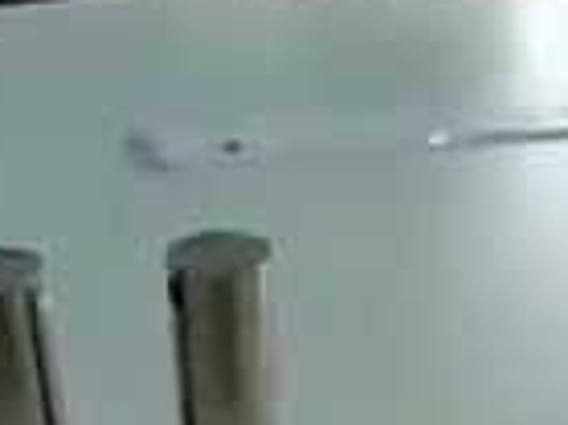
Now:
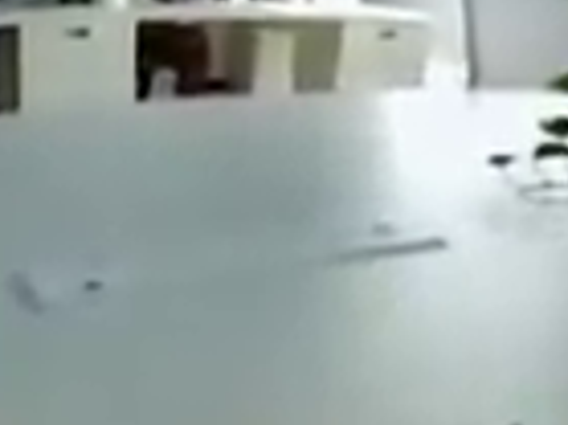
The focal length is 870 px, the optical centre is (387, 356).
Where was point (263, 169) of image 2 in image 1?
[422, 43]
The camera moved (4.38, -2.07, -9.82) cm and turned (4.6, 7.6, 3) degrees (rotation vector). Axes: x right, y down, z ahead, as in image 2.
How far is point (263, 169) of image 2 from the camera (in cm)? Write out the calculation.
Same point in image 1: (422, 43)
Lens distortion: too large to triangulate
Estimated depth ≈ 78.2 cm
